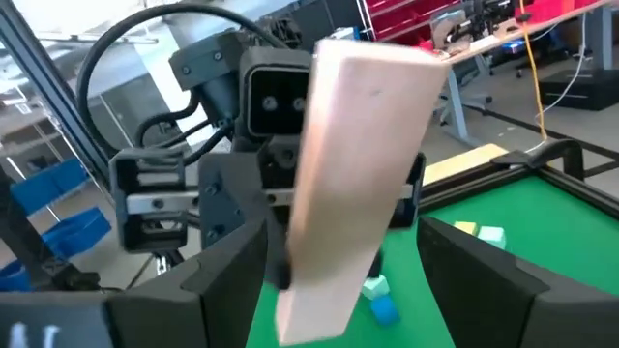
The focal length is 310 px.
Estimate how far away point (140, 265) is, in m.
2.739
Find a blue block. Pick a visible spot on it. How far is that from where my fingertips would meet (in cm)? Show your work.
Where the fingertips would meet: at (340, 229), depth ≈ 10.9 cm
Blue block: at (383, 304), depth ≈ 41.7 cm
Ahead = object depth − fingertip depth = 41.7 − 10.9 = 30.8 cm
Right of the fingertips ≈ 8.7 cm
Down from the fingertips ≈ 15.4 cm
Total distance = √(ahead² + right² + down²) = √(30.8² + 8.7² + 15.4²) = 35.5 cm
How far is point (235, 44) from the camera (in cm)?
22.6
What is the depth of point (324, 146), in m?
0.087
